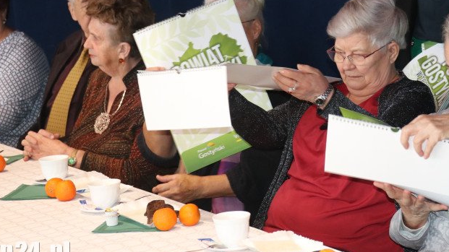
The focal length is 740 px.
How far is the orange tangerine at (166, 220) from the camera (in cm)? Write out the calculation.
Opposite edges: (152, 219), (177, 219)
Physical size: about 6.6 cm
Size in the image = 177 - 152 = 25 px
Depth = focal length * physical size / size in the image = 740 * 6.6 / 25 = 195.4 cm
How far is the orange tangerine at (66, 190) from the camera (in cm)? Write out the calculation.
Opposite edges: (65, 179), (65, 201)
Physical size: about 6.5 cm
Size in the image = 201 - 179 = 22 px
Depth = focal length * physical size / size in the image = 740 * 6.5 / 22 = 218.6 cm
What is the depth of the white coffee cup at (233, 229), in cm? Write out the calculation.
Opposite edges: (212, 219), (249, 219)
Physical size: about 9.1 cm
Size in the image = 249 - 212 = 37 px
Depth = focal length * physical size / size in the image = 740 * 9.1 / 37 = 182.0 cm
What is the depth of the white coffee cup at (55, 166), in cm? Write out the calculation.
Opposite edges: (38, 161), (68, 161)
Physical size: about 9.8 cm
Size in the image = 68 - 38 = 30 px
Depth = focal length * physical size / size in the image = 740 * 9.8 / 30 = 241.7 cm
